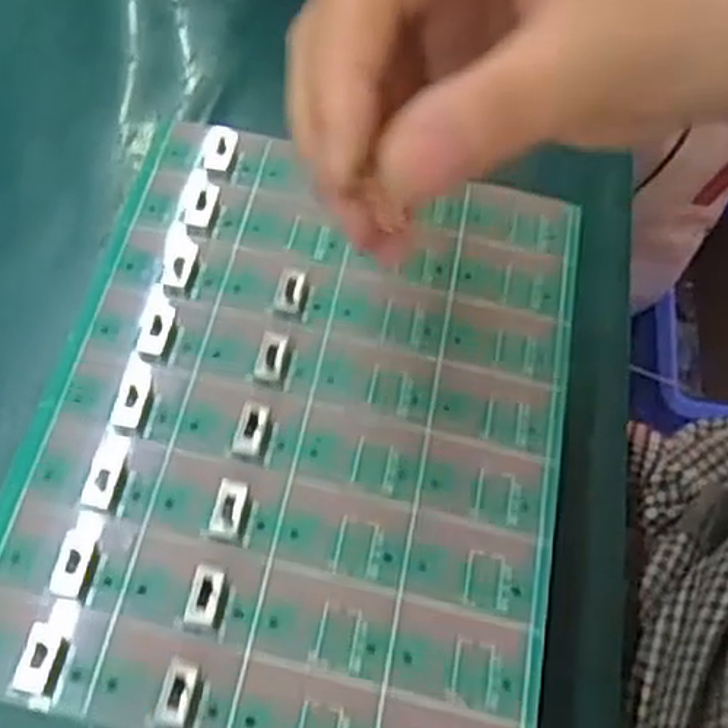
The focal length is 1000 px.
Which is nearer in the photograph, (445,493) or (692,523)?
(445,493)

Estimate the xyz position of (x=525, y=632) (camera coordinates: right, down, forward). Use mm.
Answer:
(36, 60, 232)

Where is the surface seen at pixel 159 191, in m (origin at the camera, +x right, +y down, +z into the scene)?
(-0.059, -0.049, 0.281)

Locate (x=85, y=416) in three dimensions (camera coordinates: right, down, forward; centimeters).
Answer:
(-6.9, 1.3, 24.4)

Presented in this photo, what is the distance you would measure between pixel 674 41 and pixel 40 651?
0.180 meters

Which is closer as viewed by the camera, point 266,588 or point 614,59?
point 614,59

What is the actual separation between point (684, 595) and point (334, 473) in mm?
226

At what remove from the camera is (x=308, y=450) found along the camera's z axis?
24.5 cm

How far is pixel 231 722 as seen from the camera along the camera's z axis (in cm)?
21.2

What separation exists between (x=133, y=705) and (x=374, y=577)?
0.060 metres

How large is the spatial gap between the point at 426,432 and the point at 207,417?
0.054 metres

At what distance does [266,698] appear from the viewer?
21.6 centimetres

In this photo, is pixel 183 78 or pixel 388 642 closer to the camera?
pixel 388 642

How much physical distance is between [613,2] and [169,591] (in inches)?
6.08

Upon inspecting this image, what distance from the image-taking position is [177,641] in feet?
0.717

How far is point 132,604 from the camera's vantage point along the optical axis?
0.222 metres

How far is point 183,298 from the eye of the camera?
0.262 m

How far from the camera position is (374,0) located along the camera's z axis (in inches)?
7.15

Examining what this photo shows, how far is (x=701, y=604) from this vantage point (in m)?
0.401

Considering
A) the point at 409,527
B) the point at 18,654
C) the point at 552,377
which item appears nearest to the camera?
the point at 18,654

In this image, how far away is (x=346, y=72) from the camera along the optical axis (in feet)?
0.596

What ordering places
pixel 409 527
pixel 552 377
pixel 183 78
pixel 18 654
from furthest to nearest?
pixel 183 78 > pixel 552 377 > pixel 409 527 > pixel 18 654

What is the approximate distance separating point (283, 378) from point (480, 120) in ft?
0.306
